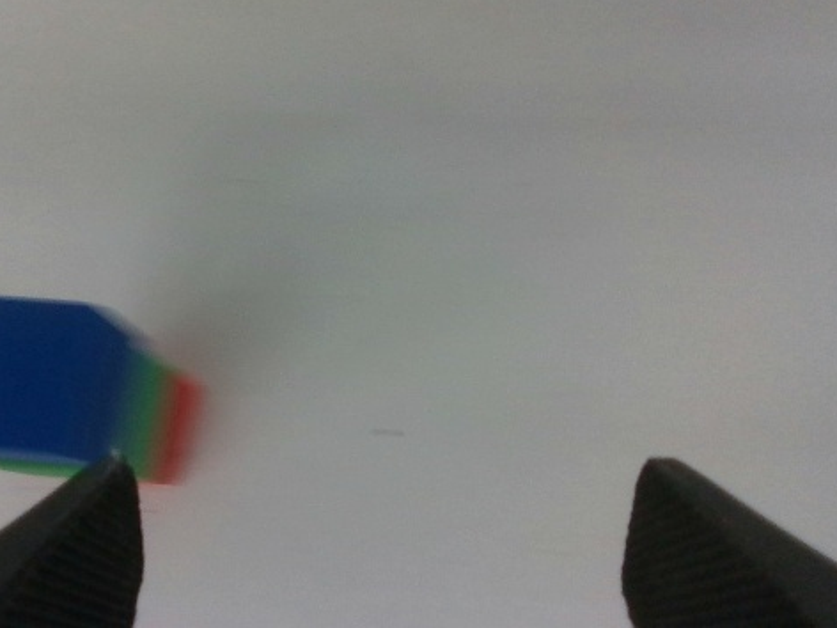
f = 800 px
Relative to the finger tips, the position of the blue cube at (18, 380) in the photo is higher.
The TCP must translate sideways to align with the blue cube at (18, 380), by 11.0 centimetres to the left.
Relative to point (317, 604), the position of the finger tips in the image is higher.
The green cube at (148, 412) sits 23.1 centimetres from the gripper's fingertips.
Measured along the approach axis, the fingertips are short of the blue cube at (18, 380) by 13.7 centimetres.
